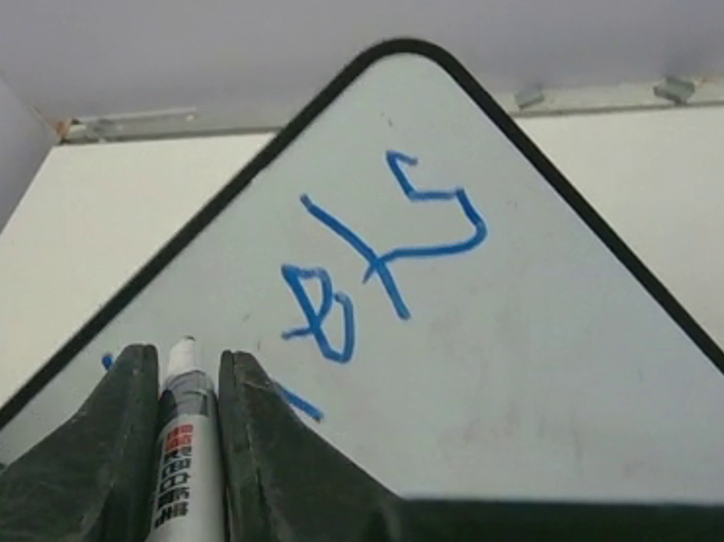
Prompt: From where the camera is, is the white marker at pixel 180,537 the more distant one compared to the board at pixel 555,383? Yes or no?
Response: no

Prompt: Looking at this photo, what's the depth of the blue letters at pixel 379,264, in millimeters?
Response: 305 mm

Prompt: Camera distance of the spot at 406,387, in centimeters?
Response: 30.8 cm

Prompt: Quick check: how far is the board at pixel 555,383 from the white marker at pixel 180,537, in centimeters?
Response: 24.9 cm

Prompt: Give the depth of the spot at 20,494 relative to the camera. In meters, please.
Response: 0.077 m

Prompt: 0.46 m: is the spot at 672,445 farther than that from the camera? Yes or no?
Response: no

